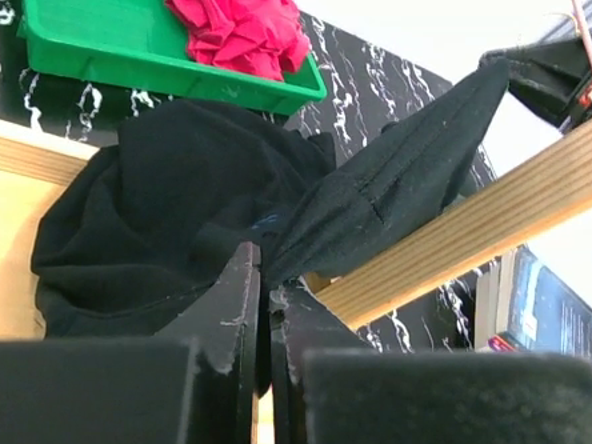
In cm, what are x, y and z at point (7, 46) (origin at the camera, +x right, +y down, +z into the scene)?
(-29.1, -17.7, 49.9)

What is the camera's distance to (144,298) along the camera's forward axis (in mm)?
391

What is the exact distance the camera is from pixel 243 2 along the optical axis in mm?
623

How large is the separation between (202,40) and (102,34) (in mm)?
121

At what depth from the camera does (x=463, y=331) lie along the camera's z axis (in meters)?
0.712

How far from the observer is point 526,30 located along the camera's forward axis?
1.035m

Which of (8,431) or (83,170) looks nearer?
(8,431)

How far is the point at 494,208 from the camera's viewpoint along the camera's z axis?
0.369 meters

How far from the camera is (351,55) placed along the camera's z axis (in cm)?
92.1

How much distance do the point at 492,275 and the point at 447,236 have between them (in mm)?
388

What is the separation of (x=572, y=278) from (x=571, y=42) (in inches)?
25.65

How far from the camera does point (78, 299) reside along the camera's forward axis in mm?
383

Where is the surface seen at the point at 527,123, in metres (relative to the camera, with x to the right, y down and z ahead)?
(0.477, -0.204, 1.076)

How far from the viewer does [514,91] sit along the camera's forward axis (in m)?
0.430

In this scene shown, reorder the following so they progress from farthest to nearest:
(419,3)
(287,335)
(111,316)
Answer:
(419,3) > (111,316) > (287,335)

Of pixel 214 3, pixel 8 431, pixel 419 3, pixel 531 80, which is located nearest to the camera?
pixel 8 431

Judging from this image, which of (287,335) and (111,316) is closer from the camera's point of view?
(287,335)

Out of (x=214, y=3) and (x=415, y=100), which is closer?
(x=214, y=3)

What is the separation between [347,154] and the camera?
2.487 ft

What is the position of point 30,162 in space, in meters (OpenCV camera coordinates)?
(-0.224, -0.050, 0.424)

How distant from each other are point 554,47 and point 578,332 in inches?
18.16

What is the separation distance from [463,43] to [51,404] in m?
1.131

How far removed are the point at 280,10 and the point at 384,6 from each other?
36.4 cm
